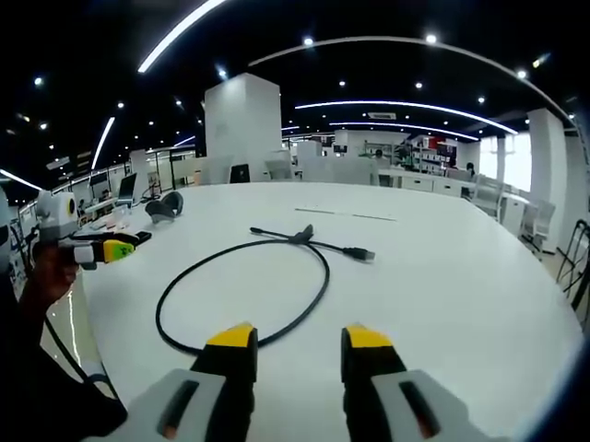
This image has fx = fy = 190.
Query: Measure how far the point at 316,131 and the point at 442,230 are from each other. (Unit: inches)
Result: 232.7
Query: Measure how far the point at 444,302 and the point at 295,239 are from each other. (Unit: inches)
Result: 10.7
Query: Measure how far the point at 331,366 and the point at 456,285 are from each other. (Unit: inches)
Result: 8.3
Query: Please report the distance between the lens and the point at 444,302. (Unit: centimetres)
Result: 17.6
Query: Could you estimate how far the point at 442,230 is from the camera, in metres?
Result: 0.379
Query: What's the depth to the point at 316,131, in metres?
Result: 5.356
